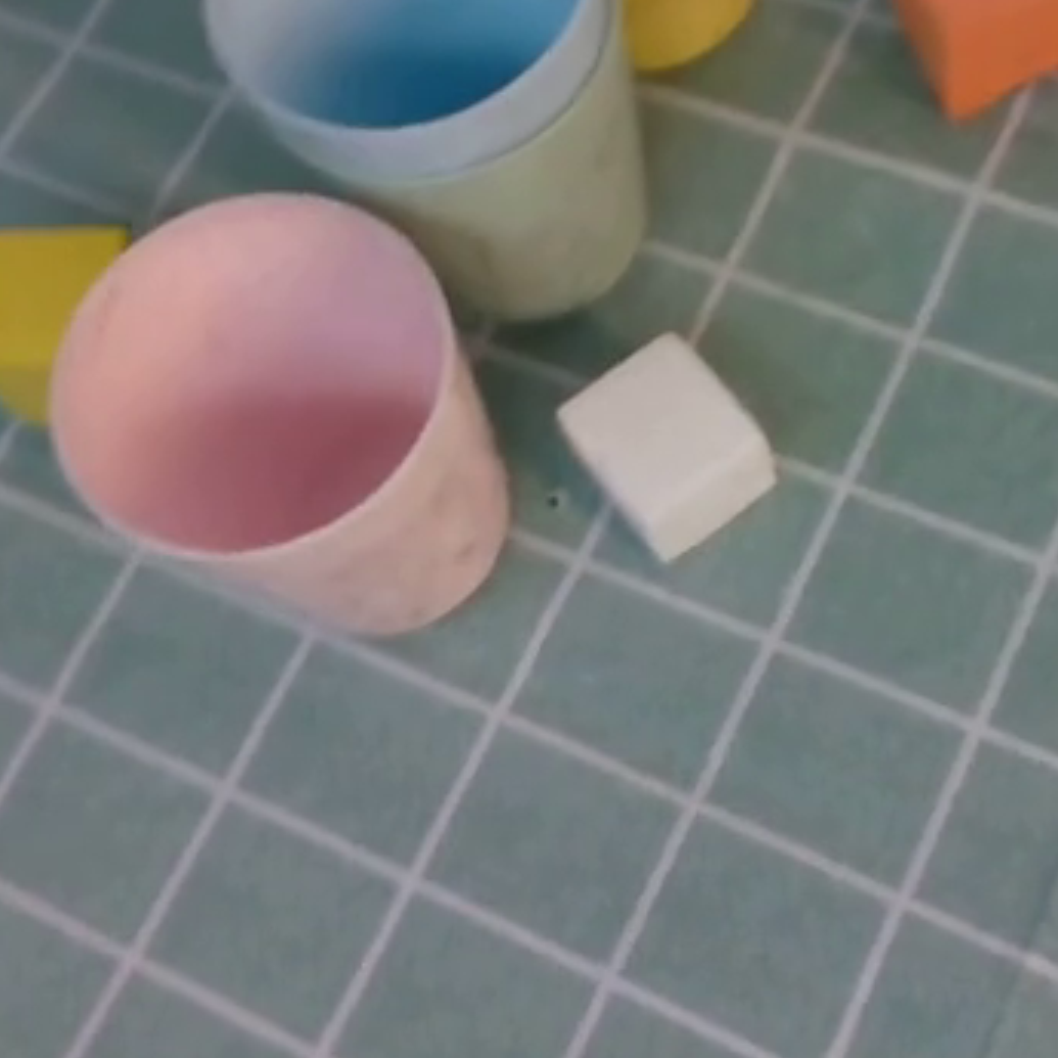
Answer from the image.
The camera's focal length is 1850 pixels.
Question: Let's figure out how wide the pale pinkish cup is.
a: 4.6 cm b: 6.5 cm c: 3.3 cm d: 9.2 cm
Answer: d

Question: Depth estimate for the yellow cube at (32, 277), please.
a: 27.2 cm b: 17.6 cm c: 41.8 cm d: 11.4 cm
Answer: c

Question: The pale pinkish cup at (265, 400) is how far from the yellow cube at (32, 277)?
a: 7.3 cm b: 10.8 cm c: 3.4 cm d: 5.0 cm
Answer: a

